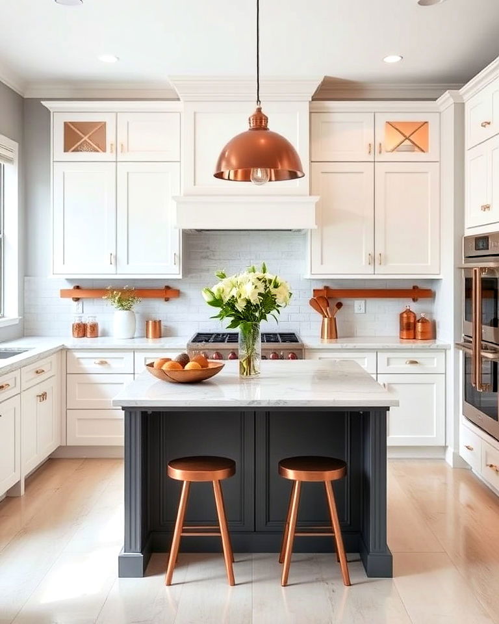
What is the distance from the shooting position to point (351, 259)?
5266 mm

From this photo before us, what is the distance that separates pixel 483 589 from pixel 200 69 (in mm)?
3835

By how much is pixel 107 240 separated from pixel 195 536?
2678 millimetres

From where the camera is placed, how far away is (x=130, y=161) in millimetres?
5262

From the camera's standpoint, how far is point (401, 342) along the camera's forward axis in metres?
5.21

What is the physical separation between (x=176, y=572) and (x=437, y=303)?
3.21 meters

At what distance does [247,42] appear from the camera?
4465 millimetres

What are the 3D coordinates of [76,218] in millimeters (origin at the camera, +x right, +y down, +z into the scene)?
(-1317, -714, 5289)

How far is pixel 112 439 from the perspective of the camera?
515cm

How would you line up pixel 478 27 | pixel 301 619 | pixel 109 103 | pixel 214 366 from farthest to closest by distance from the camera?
pixel 109 103
pixel 478 27
pixel 214 366
pixel 301 619

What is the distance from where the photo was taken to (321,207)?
5254 mm

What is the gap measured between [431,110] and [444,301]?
144 centimetres

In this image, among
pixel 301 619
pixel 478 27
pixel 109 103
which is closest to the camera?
pixel 301 619

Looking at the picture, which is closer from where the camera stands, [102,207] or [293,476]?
[293,476]

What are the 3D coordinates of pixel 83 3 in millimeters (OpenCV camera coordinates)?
(-922, -1713, 3863)

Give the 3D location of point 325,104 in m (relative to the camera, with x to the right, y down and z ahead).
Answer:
(0.57, -1.55, 5.20)

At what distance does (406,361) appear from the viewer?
5125 millimetres

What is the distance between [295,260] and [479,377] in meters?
1.88

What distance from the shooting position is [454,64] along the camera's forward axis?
4938mm

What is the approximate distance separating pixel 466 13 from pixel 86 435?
12.4 ft

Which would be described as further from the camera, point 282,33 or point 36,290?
point 36,290

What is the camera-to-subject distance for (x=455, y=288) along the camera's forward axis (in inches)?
196
